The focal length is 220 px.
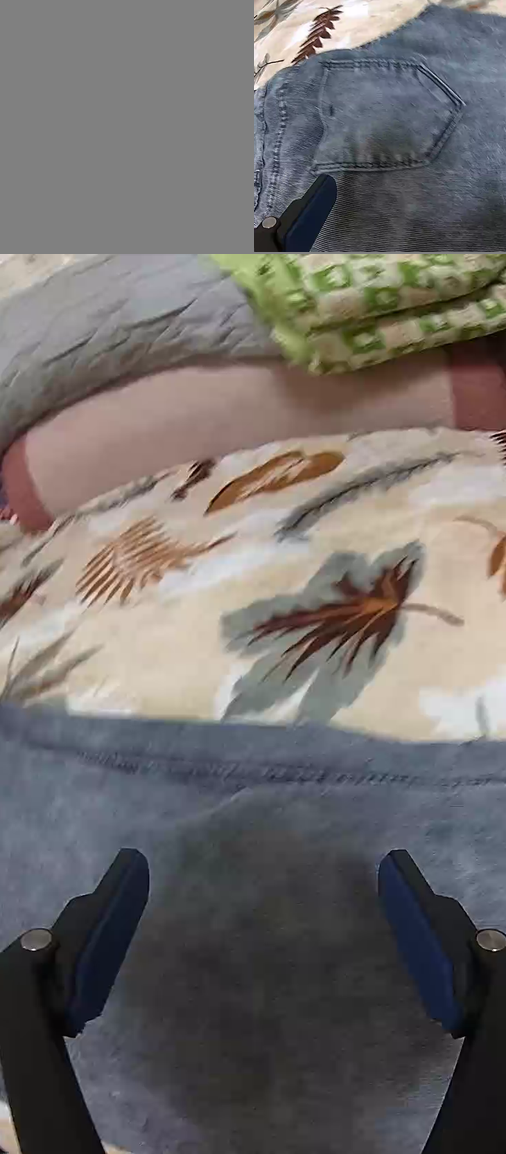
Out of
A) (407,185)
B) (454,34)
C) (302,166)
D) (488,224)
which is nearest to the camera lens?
(488,224)

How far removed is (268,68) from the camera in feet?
1.08

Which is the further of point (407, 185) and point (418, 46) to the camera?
point (418, 46)

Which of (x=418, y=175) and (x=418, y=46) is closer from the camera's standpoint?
(x=418, y=175)

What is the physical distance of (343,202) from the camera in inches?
6.24

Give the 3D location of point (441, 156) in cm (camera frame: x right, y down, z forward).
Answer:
(4.6, 2.3, 15.7)

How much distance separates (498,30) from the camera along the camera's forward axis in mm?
187

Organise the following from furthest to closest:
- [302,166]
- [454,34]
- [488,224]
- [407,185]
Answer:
1. [454,34]
2. [302,166]
3. [407,185]
4. [488,224]

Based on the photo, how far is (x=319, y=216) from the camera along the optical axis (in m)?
0.10

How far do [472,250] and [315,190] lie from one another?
10.8 centimetres

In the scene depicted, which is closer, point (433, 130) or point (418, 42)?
point (433, 130)

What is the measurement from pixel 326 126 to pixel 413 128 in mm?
75

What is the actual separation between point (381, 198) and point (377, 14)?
10.03 inches

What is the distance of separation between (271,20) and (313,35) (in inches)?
7.93

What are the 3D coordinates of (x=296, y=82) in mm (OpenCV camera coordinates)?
(-90, -44, 215)

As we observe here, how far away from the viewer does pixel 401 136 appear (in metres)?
0.17

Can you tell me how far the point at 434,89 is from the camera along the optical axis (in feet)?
0.60

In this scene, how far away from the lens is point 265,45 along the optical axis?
1.217 ft

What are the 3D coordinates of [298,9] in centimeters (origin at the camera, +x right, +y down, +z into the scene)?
(-18.8, -24.0, 39.0)

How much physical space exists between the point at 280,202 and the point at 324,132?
3.20 inches

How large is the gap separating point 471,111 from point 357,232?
132mm

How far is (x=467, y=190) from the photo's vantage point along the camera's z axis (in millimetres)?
141

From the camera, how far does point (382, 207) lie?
0.498ft
